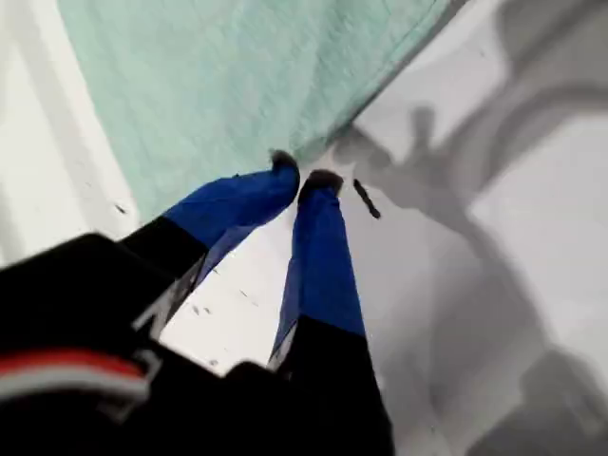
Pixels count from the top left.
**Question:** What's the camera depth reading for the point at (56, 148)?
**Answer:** ~31.1 centimeters

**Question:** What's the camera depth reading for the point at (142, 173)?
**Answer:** ~25.9 centimeters

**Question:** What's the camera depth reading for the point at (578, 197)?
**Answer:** ~13.8 centimeters

